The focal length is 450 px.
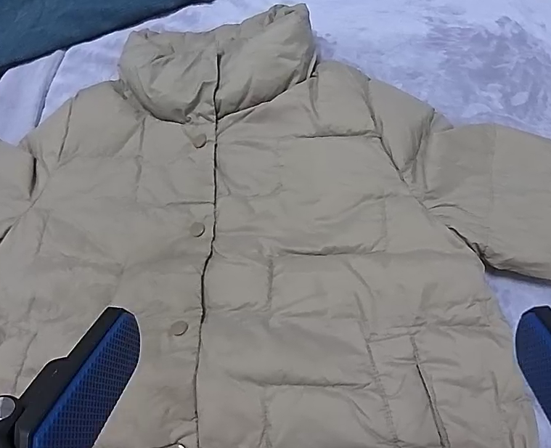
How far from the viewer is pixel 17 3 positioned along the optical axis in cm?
61.8

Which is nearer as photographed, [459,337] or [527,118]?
[459,337]

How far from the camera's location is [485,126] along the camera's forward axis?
447 mm

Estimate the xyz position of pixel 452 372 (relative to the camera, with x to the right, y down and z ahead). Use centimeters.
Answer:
(14.2, 12.5, 33.5)

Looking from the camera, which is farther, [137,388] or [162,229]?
[162,229]

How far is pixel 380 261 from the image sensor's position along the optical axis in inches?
15.08

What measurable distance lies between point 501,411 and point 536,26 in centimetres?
52.9

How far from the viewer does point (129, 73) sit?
48.7 cm

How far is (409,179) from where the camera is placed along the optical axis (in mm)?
422

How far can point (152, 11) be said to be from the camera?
600 mm

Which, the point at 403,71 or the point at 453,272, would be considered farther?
the point at 403,71

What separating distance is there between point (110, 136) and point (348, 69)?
282mm

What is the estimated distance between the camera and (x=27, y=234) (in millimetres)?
439

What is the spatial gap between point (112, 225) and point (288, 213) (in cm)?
18.0

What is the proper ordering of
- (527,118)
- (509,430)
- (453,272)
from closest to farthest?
(509,430)
(453,272)
(527,118)

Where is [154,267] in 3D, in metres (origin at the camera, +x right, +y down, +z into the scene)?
(-0.110, 0.040, 0.398)

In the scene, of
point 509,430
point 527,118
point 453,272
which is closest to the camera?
point 509,430

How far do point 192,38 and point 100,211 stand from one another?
0.236 metres

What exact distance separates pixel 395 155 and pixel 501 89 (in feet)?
0.628

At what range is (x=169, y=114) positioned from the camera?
1.575 feet

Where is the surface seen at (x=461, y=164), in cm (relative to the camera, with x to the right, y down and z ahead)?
(18.7, -5.9, 42.3)

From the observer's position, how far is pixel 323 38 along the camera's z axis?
0.530 metres

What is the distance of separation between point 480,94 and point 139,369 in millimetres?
472
